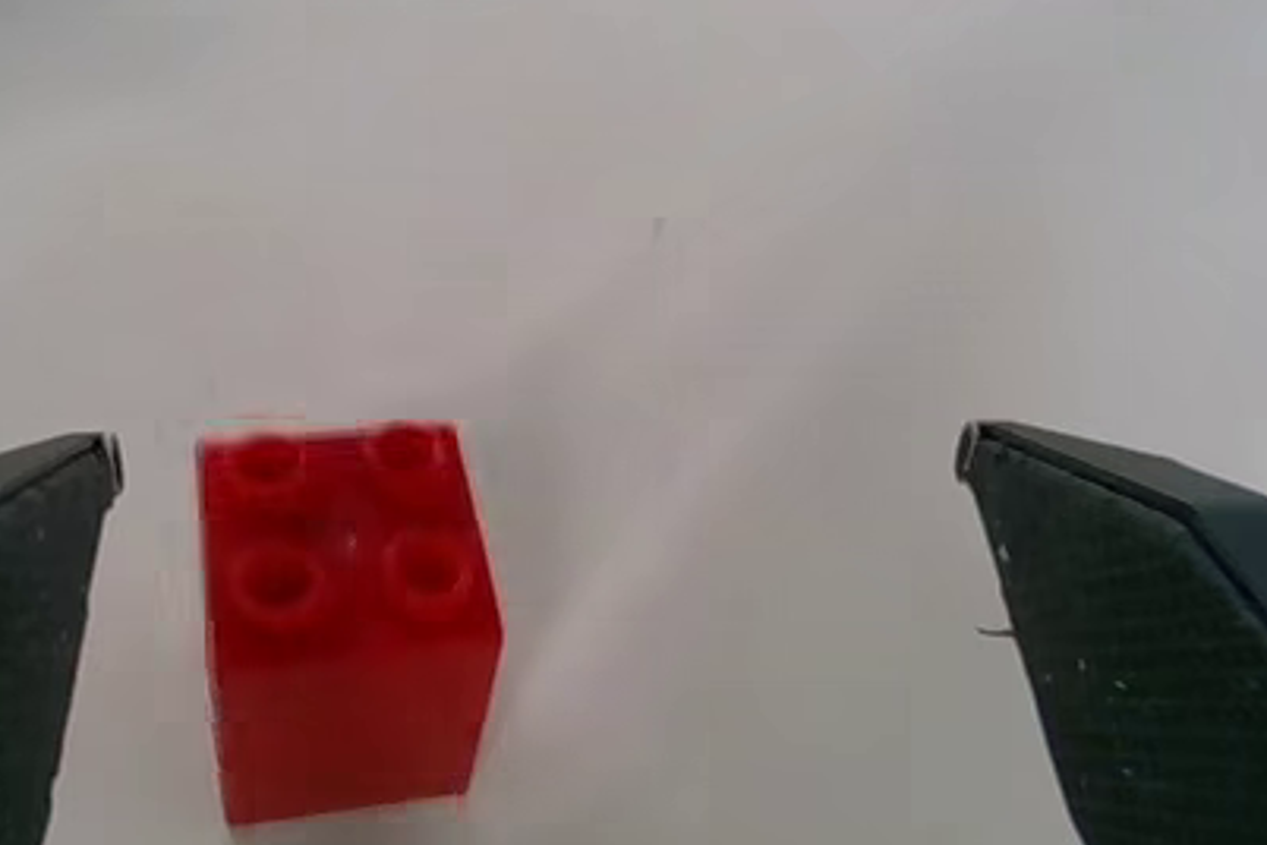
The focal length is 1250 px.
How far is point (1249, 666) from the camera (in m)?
0.07
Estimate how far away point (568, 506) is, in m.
0.19
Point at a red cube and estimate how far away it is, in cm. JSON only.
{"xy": [341, 610], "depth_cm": 13.5}
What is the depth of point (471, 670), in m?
0.14
